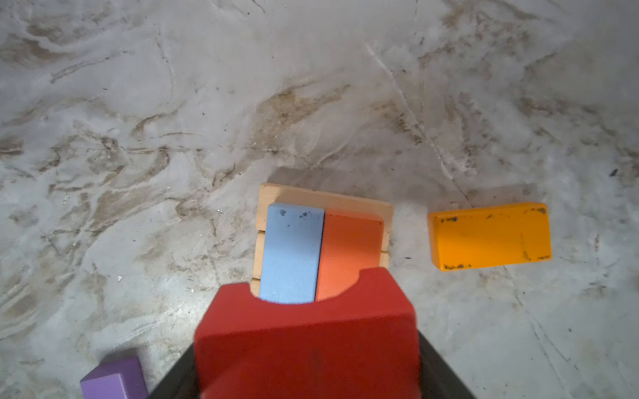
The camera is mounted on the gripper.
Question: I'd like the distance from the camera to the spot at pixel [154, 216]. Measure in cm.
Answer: 17.7 cm

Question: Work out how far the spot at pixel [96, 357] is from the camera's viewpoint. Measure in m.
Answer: 0.189 m

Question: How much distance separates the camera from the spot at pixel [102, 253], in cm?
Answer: 18.1 cm

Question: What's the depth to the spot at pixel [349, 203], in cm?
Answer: 15.6 cm

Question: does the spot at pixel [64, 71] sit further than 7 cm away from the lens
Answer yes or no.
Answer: yes

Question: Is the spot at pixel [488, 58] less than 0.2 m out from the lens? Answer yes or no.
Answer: yes

